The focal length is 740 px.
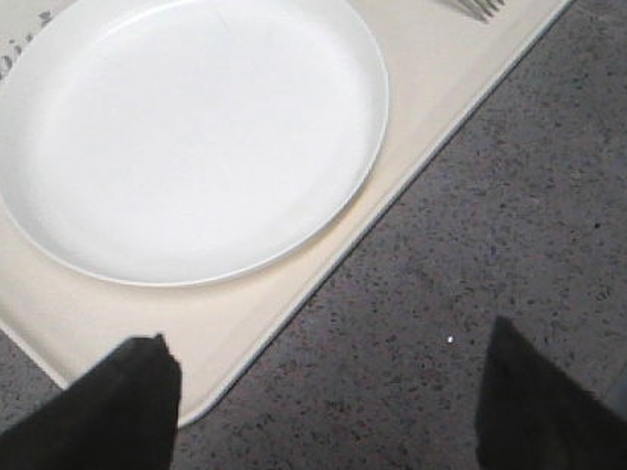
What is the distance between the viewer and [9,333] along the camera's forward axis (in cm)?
30.9

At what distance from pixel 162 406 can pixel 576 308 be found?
22.7 centimetres

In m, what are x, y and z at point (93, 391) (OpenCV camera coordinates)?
(-0.028, 0.020, 0.096)

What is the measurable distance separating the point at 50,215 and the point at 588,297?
23.4 cm

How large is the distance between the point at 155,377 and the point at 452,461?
0.635 feet

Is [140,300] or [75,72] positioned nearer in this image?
[140,300]

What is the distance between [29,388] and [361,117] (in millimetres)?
183

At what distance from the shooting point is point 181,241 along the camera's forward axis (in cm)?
32.8

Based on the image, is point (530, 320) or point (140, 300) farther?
point (140, 300)

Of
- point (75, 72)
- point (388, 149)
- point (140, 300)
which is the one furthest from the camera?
point (75, 72)

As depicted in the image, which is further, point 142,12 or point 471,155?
point 142,12

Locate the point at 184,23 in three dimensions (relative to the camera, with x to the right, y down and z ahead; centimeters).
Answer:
(-6.7, -11.0, 38.8)

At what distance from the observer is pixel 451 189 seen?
1.085 ft

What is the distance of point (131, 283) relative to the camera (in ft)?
1.02

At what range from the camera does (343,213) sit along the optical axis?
327 mm

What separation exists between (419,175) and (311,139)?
5.3cm

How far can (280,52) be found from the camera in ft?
1.22

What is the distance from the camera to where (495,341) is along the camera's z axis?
11.6cm

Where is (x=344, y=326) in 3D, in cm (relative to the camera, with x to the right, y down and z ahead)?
(1.3, 3.7, 30.6)

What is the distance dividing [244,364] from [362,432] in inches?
2.09

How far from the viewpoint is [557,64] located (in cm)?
35.6

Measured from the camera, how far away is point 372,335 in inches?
11.95

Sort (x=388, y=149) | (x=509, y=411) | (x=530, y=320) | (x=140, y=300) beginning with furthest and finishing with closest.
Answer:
(x=388, y=149) → (x=140, y=300) → (x=530, y=320) → (x=509, y=411)
